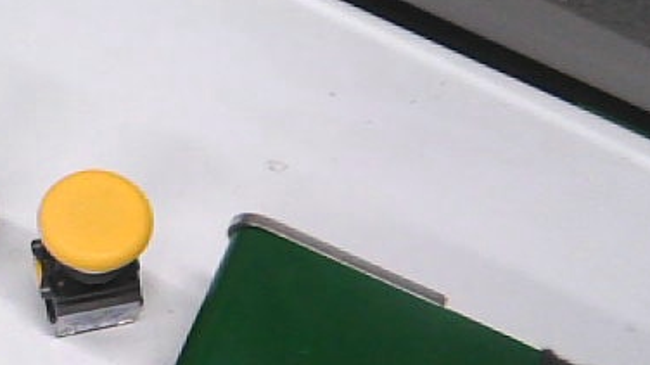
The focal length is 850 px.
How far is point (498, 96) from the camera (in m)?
0.447
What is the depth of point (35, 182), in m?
0.364
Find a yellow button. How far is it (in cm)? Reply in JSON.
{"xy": [94, 215], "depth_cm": 28.2}
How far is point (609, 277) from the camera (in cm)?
40.8
